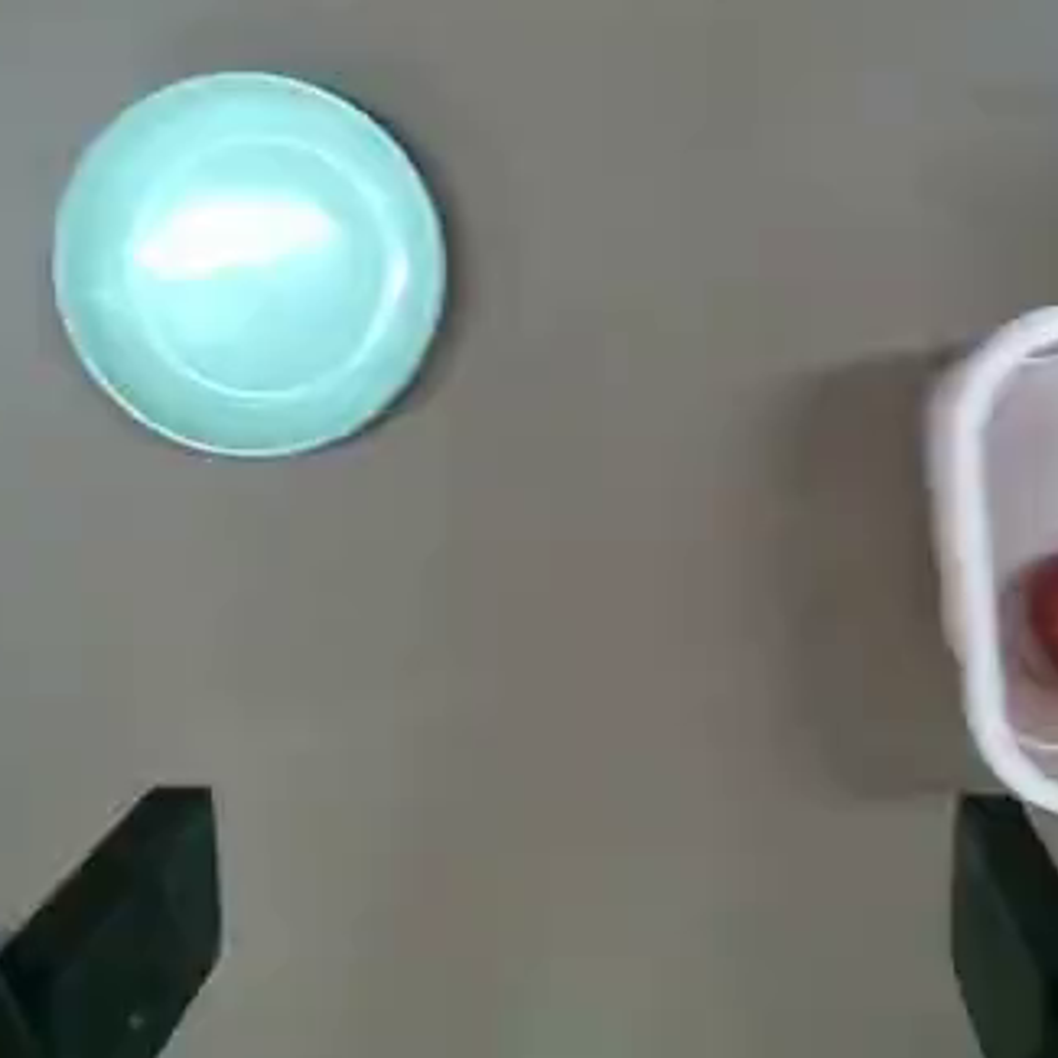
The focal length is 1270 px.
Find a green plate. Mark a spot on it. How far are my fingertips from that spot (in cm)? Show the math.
Where the fingertips would meet: pixel (593, 812), depth ≈ 15.6 cm
Green plate: pixel (245, 229), depth ≈ 67.2 cm
Forward = object depth - fingertip depth = 67.2 - 15.6 = 51.6 cm
Right of the fingertips ≈ -21.2 cm
Down from the fingertips ≈ -14.3 cm
Distance = √(forward² + right² + down²) = √(51.6² + (-21.2)² + (-14.3)²) = 57.6 cm
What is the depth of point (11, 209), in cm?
67.4
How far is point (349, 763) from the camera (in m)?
0.706
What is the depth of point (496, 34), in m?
0.679
